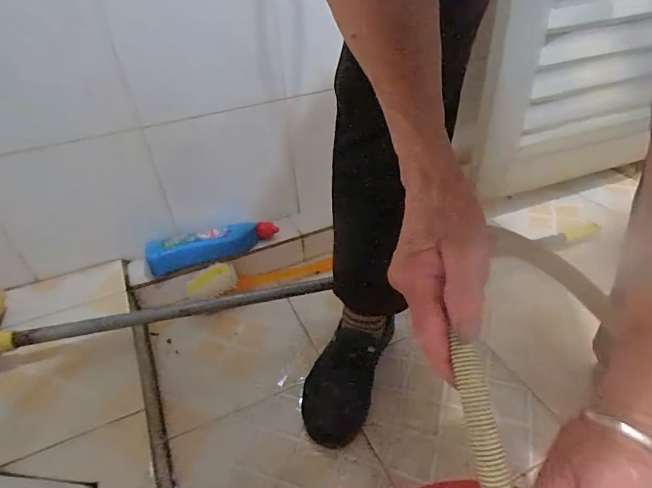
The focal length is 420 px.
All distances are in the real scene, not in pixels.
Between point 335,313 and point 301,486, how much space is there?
25.5cm

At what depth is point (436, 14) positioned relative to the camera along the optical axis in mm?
330

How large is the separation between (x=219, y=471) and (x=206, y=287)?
0.311 meters

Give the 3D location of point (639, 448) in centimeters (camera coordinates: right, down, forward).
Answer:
(20.7, 13.5, 27.5)

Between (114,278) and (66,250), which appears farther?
(66,250)

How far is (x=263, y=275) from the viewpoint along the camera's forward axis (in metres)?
0.806

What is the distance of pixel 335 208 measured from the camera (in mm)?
560

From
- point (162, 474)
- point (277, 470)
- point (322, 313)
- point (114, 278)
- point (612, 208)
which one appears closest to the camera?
point (162, 474)

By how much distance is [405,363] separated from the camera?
63.8 cm

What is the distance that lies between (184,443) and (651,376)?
1.818 ft

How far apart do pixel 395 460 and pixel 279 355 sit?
0.816 ft

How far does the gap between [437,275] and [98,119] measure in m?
0.587

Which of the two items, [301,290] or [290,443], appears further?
[301,290]

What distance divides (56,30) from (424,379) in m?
0.718

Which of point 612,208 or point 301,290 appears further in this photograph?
point 612,208

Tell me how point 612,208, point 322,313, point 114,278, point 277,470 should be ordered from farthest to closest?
point 612,208
point 114,278
point 322,313
point 277,470

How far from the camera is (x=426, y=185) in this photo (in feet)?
0.934

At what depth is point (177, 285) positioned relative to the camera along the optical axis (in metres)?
0.750

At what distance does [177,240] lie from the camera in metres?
0.787

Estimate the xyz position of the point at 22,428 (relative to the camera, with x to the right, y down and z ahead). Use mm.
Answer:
(-386, 234, 530)

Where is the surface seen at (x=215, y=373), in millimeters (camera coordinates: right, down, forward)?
(-182, 215, 691)

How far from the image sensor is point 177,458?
567 millimetres

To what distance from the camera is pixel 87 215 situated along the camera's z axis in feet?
3.748
